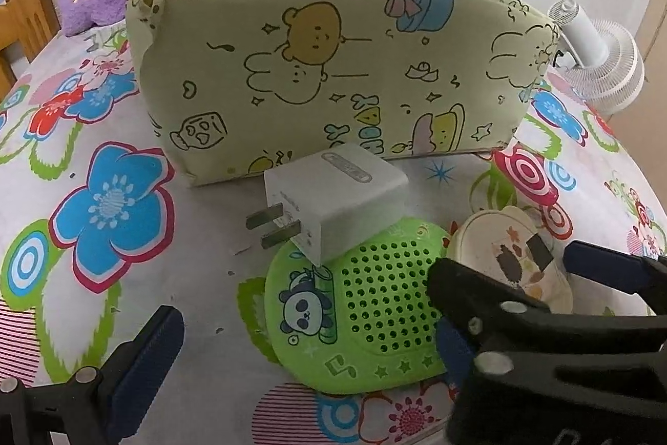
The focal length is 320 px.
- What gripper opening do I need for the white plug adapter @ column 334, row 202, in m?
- About 0.049 m.
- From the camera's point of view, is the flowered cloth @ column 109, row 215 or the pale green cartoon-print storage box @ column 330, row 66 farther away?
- The flowered cloth.
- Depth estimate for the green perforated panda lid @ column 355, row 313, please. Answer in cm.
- About 11.6 cm.
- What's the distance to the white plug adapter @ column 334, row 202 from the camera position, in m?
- About 0.111 m.
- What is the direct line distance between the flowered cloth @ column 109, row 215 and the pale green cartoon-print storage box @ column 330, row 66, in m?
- About 0.130 m.
